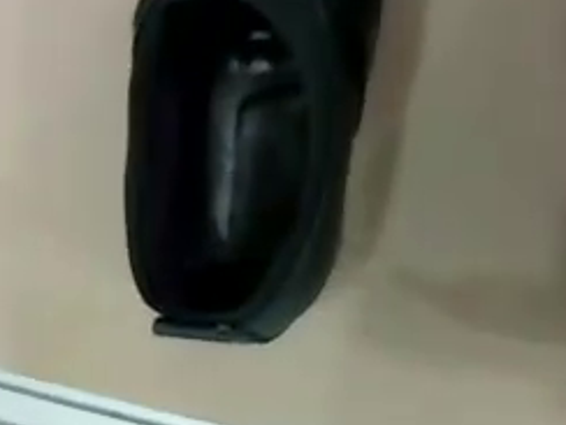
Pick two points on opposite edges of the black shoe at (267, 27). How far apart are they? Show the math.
Actual size ~ 7.3 cm
Opposite edges: (139, 1), (371, 48)
Size in pixels = sqrt((371 - 139)**2 + (48 - 1)**2) = 237 px
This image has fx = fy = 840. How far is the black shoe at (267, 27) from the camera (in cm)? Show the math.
Depth = focal length * actual size / size in pixels = 840 * 7.3 / 237 = 25.9 cm
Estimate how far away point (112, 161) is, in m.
0.36
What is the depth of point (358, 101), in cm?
25.8
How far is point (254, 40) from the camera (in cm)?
27.0
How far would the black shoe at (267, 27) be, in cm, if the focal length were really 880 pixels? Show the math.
Depth = focal length * actual size / size in pixels = 880 * 7.3 / 237 = 27.1 cm
